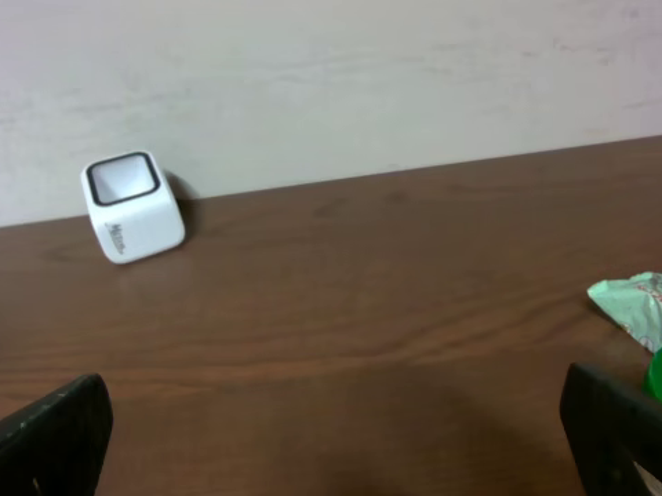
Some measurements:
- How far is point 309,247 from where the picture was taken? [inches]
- 18.5 in
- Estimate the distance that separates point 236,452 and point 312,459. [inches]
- 1.9 in
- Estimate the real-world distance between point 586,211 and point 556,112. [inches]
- 7.3 in
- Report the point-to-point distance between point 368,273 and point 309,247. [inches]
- 3.3 in
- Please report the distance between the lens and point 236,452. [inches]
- 10.8 in
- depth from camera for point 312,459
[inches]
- 10.4 in
